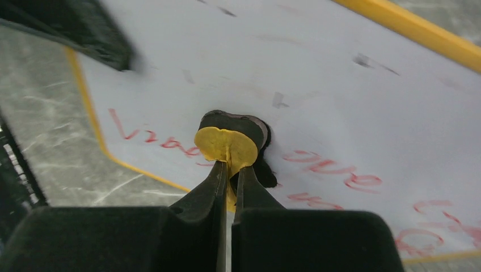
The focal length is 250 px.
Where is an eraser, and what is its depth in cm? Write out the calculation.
Location: (227, 144)
Endpoints: (200, 123), (257, 155)
Span in the image = √((257 - 200)² + (155 - 123)²) = 65 px
Real span ≈ 3.3 cm
Distance = focal length · real span / span in the image = 250 · 3.3 / 65 = 12.7 cm
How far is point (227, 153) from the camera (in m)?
0.12
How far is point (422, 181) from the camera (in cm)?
14.5
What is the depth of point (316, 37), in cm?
9.5
